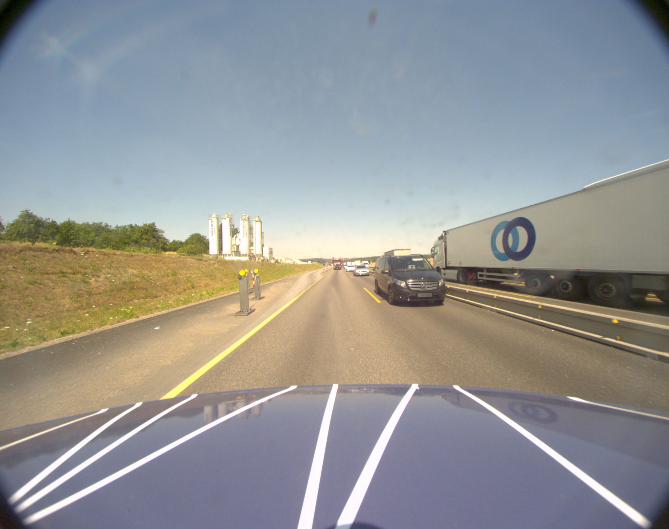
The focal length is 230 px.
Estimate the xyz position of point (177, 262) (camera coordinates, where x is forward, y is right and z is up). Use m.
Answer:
(19.65, -13.23, 0.39)

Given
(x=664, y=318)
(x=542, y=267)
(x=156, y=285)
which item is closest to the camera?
(x=664, y=318)

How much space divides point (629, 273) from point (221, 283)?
77.2ft

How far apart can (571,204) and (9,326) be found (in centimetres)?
1879

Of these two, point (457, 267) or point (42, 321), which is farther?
point (457, 267)

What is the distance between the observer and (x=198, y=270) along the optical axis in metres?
20.8

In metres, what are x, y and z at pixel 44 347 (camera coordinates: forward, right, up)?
(5.94, -7.37, -2.02)

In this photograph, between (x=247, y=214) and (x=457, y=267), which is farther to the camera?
(x=247, y=214)

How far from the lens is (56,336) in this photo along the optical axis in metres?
6.88

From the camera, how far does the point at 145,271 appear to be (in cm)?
1540

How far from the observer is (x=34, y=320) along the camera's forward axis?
7908 mm

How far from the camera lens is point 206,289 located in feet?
59.4

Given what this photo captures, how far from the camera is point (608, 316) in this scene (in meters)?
6.79

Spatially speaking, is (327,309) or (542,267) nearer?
(327,309)

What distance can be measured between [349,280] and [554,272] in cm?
1563

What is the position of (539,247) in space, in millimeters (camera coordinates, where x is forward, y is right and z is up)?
(9577, 8301, 787)

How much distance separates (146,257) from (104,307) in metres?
8.10

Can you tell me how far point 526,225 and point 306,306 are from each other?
33.1 ft

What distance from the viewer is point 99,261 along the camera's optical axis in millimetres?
13225

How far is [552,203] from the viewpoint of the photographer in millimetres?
8917

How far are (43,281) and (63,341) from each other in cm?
586

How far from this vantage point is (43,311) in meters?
8.47

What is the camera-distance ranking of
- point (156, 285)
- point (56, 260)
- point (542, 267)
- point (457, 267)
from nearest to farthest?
1. point (542, 267)
2. point (56, 260)
3. point (156, 285)
4. point (457, 267)
